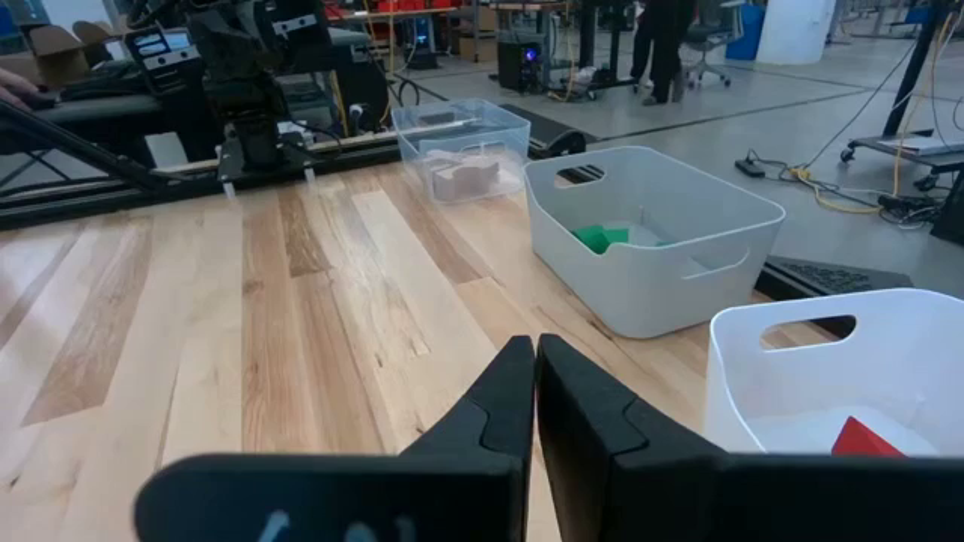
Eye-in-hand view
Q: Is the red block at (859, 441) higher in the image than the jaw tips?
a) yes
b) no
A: b
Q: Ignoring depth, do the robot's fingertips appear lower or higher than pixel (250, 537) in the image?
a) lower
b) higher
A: b
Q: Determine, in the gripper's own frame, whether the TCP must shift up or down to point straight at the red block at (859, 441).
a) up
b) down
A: b
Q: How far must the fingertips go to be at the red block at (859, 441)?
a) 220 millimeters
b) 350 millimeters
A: a
